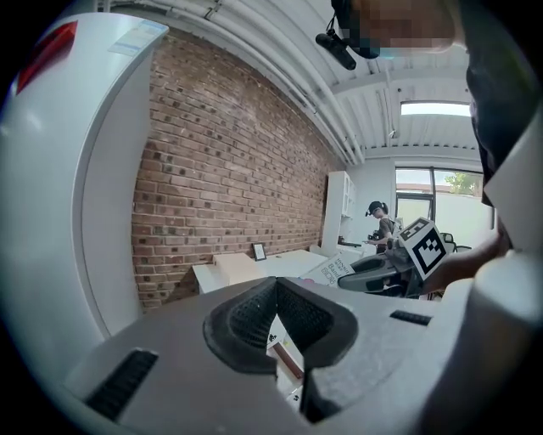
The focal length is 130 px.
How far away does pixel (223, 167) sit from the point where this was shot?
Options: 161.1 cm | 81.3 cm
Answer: 81.3 cm
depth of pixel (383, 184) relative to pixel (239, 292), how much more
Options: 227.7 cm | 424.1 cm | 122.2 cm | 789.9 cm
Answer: 227.7 cm
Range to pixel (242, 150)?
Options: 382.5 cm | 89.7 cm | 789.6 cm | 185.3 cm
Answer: 89.7 cm
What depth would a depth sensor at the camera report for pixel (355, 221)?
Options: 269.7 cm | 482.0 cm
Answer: 269.7 cm
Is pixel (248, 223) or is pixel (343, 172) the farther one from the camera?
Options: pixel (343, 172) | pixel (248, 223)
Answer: pixel (343, 172)
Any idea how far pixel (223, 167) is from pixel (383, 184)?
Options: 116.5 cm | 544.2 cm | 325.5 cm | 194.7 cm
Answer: 325.5 cm
